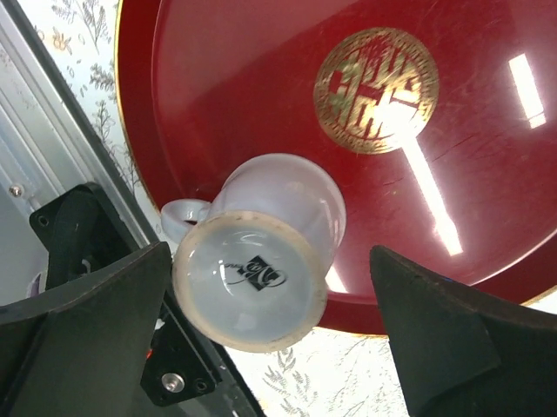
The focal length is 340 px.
To protect a centred gripper from the handle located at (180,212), on which side should a bumper pad go, right or left? Return JSON. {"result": "left"}
If a tracker's offset is estimated x minus true x (rightward positive), and it put the estimate on the gold emblem when the truth was the handle, is the offset positive or negative? Return JSON. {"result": "positive"}
Suppose the image is rotated so its left edge becomes the top edge. Would the gold emblem be above or below the mug? Return JSON. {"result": "below"}
Sweeping upward from the bottom border of the picture, would the mug be reached after the gold emblem? Return JSON. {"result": "no"}
If rows were numbered upward starting from the bottom edge, which of the mug or the gold emblem would be in a higher-numbered row? Return JSON. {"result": "the gold emblem"}
